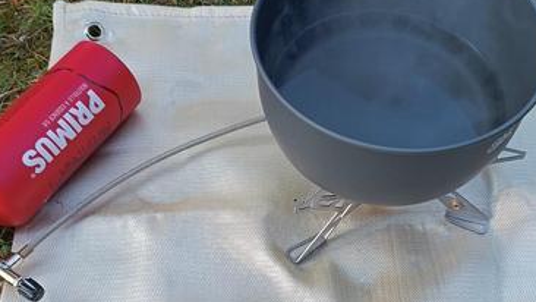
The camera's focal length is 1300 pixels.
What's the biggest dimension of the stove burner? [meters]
0.172

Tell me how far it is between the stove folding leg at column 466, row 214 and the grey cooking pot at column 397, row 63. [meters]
0.117

